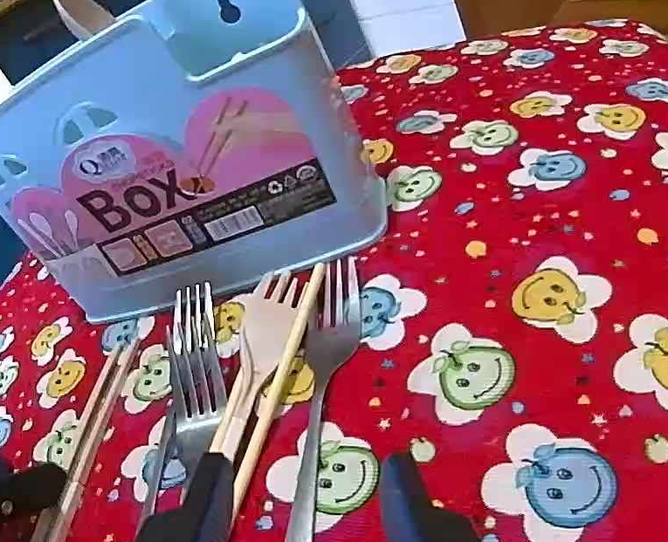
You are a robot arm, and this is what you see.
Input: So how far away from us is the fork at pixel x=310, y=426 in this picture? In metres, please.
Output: About 0.185 metres.
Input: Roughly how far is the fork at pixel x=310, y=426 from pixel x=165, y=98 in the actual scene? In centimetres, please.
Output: Roughly 14.2 centimetres in a straight line.
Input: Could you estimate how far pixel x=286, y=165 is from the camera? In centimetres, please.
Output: The depth is 22.9 centimetres.
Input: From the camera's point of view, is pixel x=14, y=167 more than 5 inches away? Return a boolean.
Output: true
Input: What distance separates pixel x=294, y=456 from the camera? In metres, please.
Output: 0.179 metres, roughly.
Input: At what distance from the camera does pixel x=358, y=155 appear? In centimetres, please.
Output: It's 25.5 centimetres away.
